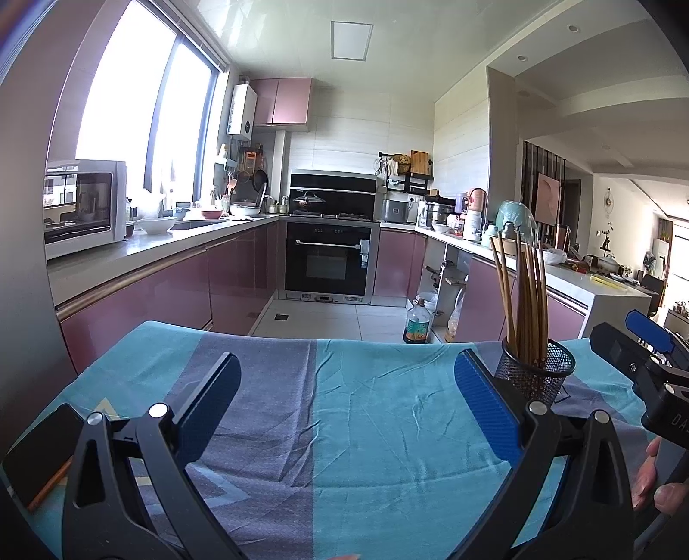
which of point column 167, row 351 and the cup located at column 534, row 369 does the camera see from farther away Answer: Point column 167, row 351.
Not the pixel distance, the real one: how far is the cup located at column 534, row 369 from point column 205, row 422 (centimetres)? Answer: 27.8 cm.
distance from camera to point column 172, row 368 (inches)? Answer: 12.0 in.
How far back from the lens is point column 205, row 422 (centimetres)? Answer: 7.4 cm.
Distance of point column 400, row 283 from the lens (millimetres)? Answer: 2475 mm.
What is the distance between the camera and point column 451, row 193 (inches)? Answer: 87.1 in.
